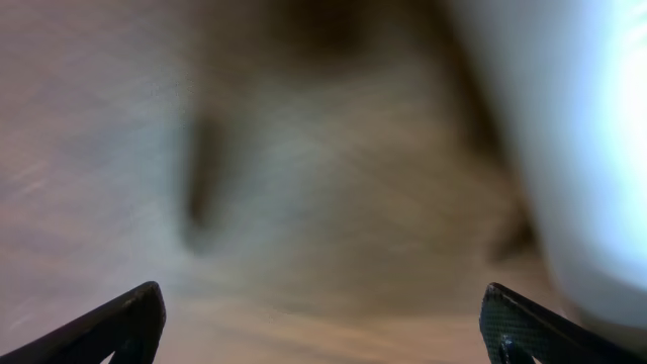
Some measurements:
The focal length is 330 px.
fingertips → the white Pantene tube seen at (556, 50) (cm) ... 8.3
